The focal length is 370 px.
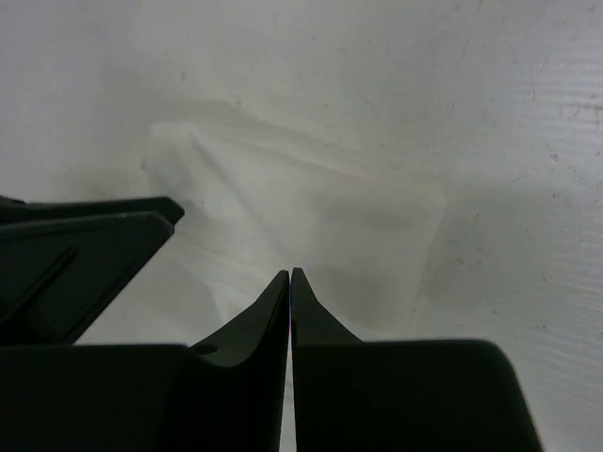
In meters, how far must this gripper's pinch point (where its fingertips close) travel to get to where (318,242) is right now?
0.056

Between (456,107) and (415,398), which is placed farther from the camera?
(456,107)

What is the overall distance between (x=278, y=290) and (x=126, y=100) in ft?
0.775

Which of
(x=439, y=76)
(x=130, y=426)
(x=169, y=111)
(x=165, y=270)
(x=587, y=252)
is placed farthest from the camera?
(x=165, y=270)

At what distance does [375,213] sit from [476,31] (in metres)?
0.087

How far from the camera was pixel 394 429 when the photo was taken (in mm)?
29

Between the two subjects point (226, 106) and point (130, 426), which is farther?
point (226, 106)

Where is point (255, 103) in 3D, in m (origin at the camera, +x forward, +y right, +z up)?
(0.214, -0.027, 0.073)

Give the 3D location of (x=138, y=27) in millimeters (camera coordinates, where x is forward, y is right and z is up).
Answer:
(261, -117, 144)

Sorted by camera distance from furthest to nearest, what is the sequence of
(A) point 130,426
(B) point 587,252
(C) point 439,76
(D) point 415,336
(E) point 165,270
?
1. (E) point 165,270
2. (D) point 415,336
3. (C) point 439,76
4. (B) point 587,252
5. (A) point 130,426

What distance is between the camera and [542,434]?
6.08 inches

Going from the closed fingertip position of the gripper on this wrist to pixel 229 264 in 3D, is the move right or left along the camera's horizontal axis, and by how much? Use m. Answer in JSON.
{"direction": "left", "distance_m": 0.043}

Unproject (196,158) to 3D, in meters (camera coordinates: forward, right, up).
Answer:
(0.246, -0.071, 0.047)

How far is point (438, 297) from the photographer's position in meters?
0.171

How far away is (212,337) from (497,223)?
126 mm

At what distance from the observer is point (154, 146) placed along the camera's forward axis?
267 millimetres

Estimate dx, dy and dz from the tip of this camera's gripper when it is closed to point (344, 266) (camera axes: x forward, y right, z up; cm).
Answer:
(4.6, 2.7, 0.0)

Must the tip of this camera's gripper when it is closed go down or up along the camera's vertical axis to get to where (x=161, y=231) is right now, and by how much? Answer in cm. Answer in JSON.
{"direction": "up", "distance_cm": 1.8}

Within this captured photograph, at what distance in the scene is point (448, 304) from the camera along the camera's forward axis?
0.169 m

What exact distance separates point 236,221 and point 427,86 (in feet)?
0.439

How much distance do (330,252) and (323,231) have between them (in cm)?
1.2

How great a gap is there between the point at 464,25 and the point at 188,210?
0.192 meters

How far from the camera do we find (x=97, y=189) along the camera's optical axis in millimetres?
318

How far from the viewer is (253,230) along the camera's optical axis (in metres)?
0.226

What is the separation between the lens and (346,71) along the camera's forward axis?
0.181 meters

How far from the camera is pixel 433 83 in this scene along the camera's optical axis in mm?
160

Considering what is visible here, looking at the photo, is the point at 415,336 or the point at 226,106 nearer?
the point at 415,336
